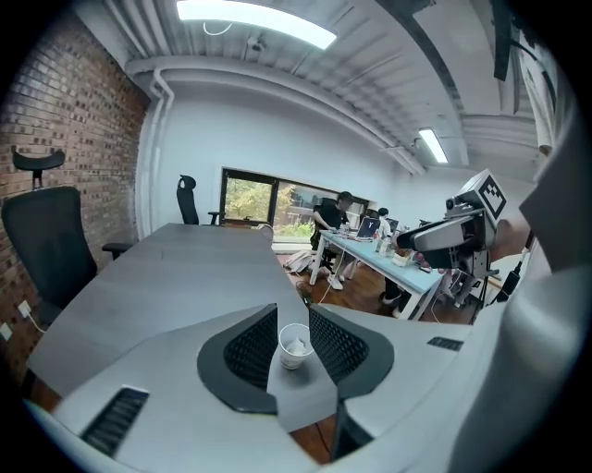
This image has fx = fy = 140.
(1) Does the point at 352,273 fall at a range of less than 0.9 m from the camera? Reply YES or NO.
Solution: NO
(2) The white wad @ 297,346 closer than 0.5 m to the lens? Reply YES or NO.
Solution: YES
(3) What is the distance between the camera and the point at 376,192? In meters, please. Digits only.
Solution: 3.27
